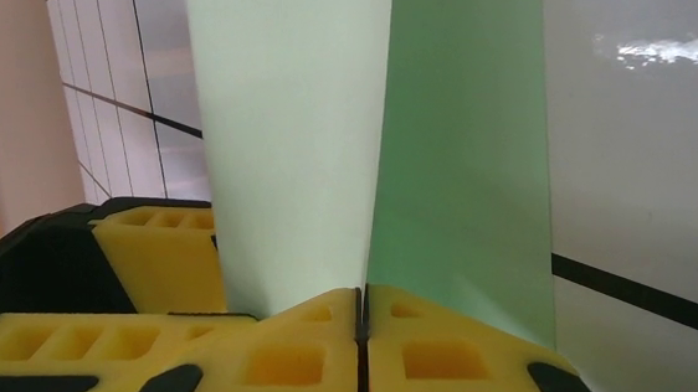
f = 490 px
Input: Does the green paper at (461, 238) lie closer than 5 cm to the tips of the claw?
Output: yes
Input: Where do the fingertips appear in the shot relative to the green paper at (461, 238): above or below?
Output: below
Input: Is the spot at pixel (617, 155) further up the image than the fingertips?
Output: yes
